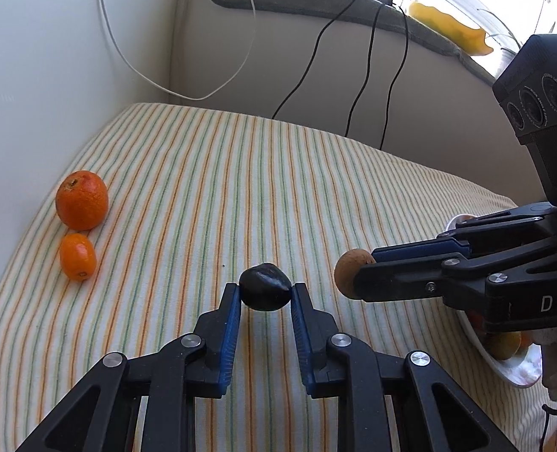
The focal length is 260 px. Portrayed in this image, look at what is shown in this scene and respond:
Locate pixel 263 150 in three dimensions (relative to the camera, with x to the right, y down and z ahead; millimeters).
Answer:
(-13, -70, 235)

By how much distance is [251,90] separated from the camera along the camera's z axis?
1.245ft

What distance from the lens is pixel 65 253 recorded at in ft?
0.353

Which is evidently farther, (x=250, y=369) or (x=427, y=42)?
(x=427, y=42)

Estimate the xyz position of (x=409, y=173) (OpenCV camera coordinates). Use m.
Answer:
(0.162, -0.064, 0.289)

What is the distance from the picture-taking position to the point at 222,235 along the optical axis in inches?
6.55

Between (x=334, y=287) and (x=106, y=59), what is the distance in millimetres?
284

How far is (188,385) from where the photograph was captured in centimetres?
6.4

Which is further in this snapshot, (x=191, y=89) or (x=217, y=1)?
(x=191, y=89)

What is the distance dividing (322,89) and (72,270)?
406 mm

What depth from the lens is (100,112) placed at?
200 mm

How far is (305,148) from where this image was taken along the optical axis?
0.258 m

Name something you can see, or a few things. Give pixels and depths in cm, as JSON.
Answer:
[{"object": "striped cloth", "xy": [228, 179], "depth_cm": 20.1}, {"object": "dark fruit", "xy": [265, 286], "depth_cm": 11.7}, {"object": "small orange", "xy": [78, 256], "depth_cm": 11.1}]

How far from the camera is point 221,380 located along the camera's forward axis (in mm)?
68

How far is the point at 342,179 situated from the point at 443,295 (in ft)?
0.543

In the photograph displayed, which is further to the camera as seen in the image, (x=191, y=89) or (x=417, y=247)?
(x=191, y=89)

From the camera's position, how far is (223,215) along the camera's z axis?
17.7 cm

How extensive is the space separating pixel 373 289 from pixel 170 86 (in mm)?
451
